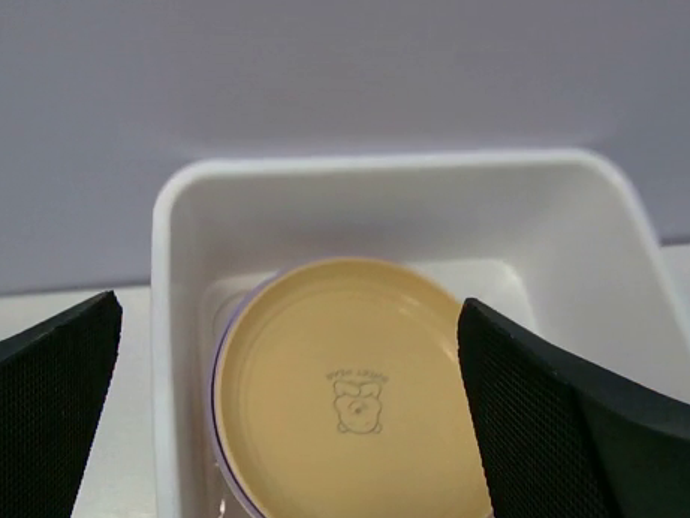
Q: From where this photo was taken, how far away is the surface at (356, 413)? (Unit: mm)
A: 400 millimeters.
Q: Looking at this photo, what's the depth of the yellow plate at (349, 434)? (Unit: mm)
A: 392 millimeters.
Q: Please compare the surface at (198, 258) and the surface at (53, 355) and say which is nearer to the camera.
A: The surface at (53, 355).
